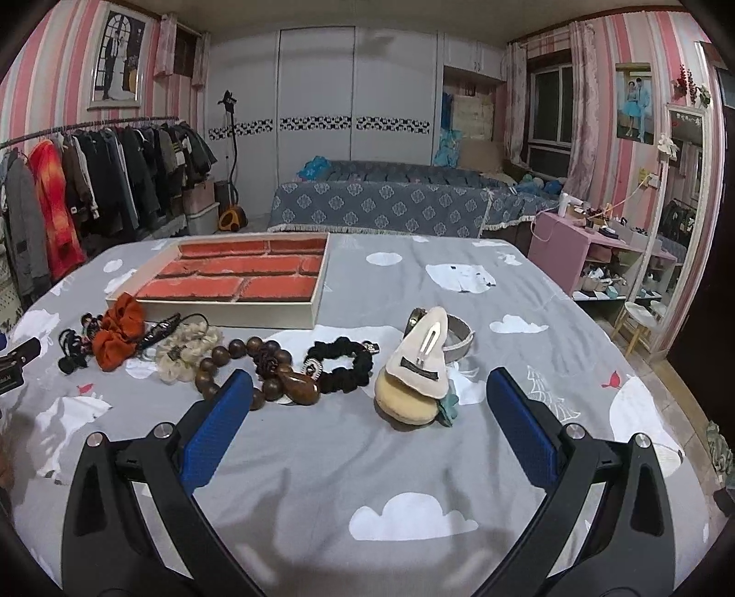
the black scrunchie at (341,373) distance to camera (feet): 0.8
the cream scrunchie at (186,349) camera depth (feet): 0.8
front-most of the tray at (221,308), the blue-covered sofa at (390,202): tray
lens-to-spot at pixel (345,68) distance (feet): 8.6
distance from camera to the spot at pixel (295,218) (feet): 5.1
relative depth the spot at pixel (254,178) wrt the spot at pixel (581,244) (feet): 6.6
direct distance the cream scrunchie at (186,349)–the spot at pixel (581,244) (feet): 5.7
